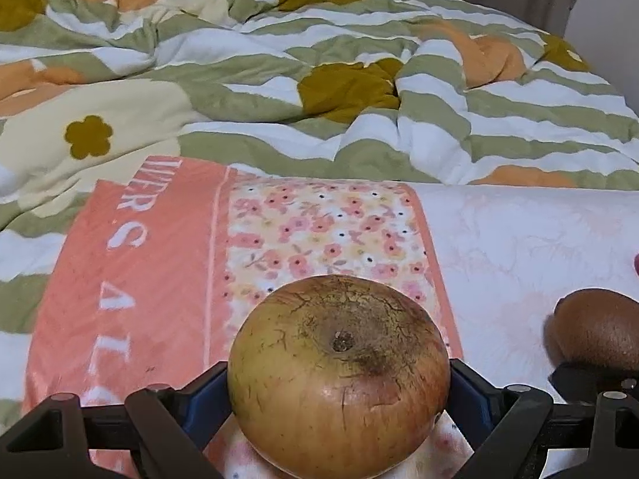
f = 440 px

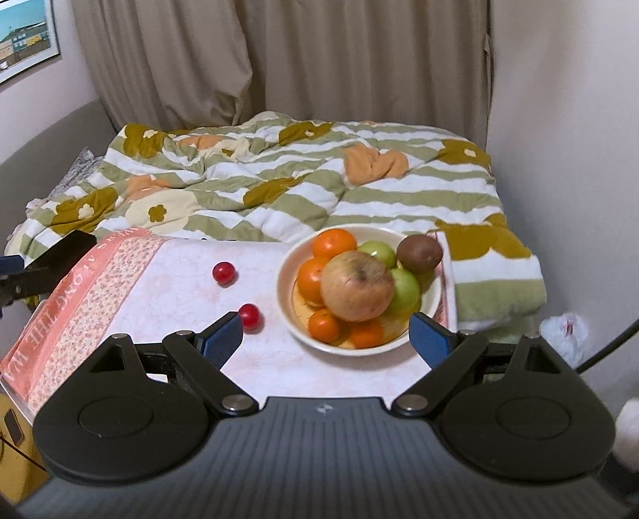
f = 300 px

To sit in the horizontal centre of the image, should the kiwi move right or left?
left
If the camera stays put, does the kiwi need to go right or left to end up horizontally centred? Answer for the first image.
left
